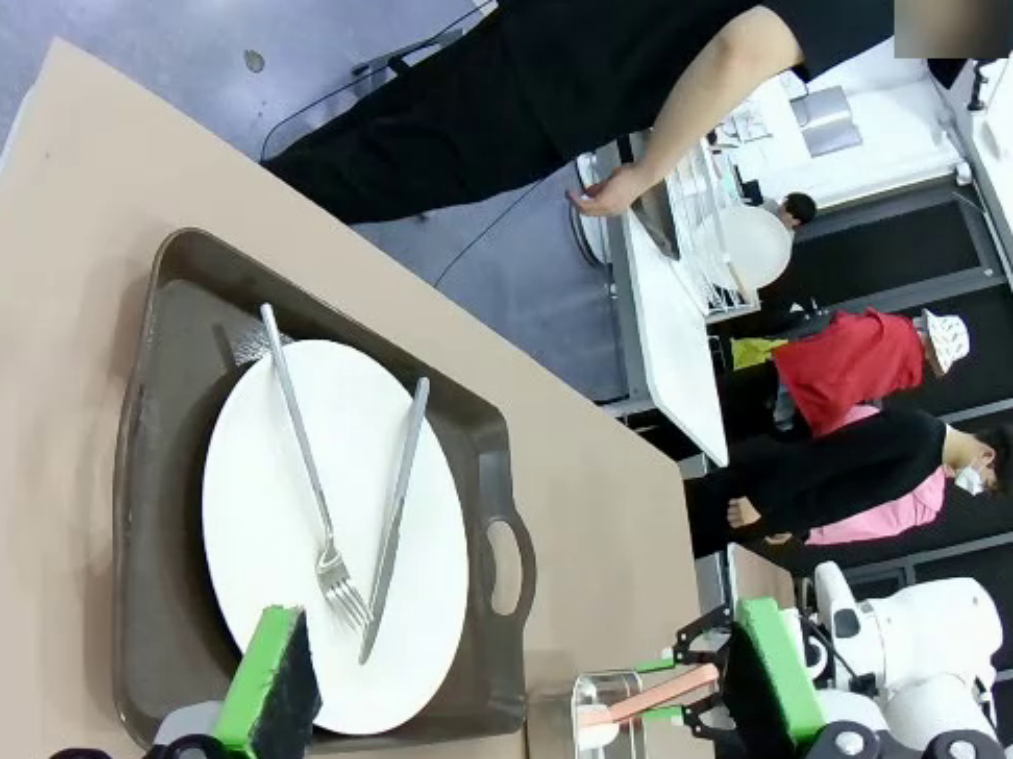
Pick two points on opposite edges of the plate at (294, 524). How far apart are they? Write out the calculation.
True size ≈ 25.1 cm
Opposite edges: (291, 345), (377, 730)
Size in the image = √((377 − 291)² + (730 − 345)²) = 394 px
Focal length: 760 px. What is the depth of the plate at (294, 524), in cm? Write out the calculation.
Distance = focal length × true size ÷ size in the image = 760 × 25.1 ÷ 394 = 48.4 cm
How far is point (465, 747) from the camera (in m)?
0.56
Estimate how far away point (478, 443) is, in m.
0.68
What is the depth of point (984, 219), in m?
3.45
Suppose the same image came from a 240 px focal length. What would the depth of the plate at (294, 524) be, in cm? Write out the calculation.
Distance = focal length × true size ÷ size in the image = 240 × 25.1 ÷ 394 = 15.3 cm
